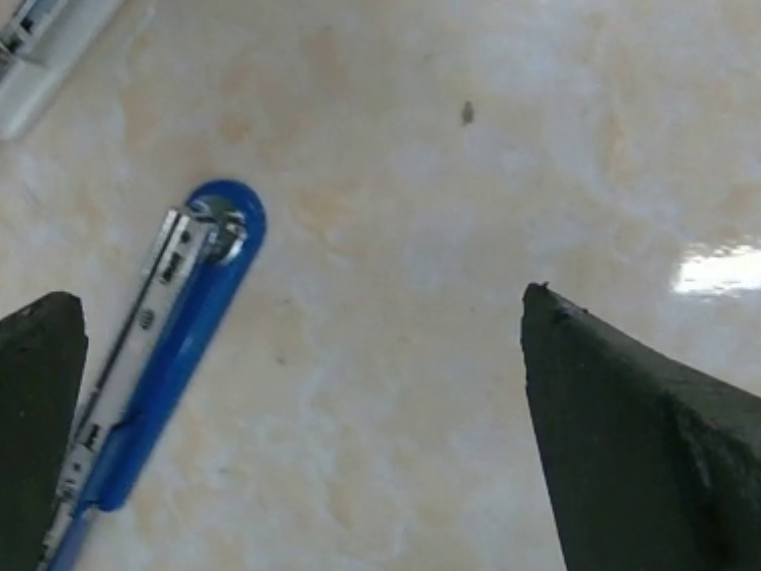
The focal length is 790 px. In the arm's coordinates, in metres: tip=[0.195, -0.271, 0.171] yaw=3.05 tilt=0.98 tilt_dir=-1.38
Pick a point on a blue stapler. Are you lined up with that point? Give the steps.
Blue stapler: pixel (209, 240)
Spot straight below the gripper: (469, 281)
Error right in the image ≈ -0.094 m
Error up in the image ≈ 0.016 m
Image right, in the arm's axes = (cos(yaw), sin(yaw)) = (cos(3.05), sin(3.05)) = (-0.996, 0.091)
Image up, in the arm's axes = (-sin(yaw), cos(yaw)) = (-0.091, -0.996)
Move = error right × image right + error up × image up = -0.094 × (-0.996, 0.091) + 0.016 × (-0.091, -0.996) = (0.092, -0.024) m
Target = tip + move = (0.195, -0.271) + (0.092, -0.024) = (0.287, -0.295) m
Distance to move = √(0.092² + (-0.024)²) = 0.095 m
Lined up (within 0.02 m)? 0.095 ≥ 0.02, so no
